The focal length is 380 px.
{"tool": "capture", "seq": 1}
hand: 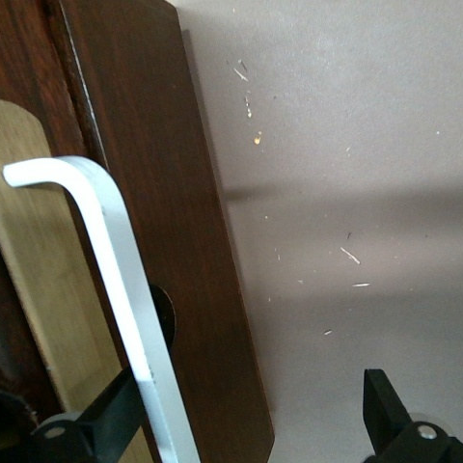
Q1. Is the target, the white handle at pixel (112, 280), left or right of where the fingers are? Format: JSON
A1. {"value": "left"}

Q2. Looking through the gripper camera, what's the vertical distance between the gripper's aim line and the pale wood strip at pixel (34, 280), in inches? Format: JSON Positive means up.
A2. {"up_in": 2.0}

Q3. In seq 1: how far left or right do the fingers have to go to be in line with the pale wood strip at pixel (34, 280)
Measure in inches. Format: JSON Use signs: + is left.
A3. {"left_in": 2.8}

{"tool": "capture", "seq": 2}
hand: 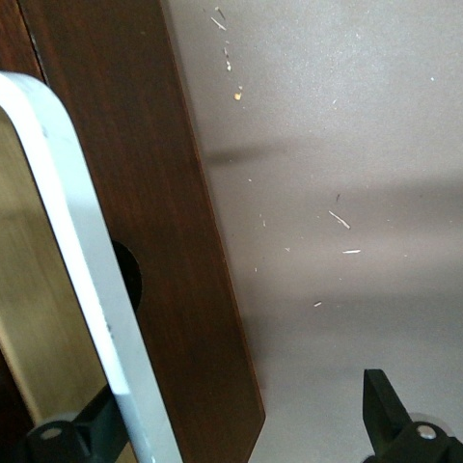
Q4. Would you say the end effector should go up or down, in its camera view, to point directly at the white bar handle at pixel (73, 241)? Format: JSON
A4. {"value": "up"}

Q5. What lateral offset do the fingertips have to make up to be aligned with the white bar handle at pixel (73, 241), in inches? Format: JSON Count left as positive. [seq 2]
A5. {"left_in": 2.0}

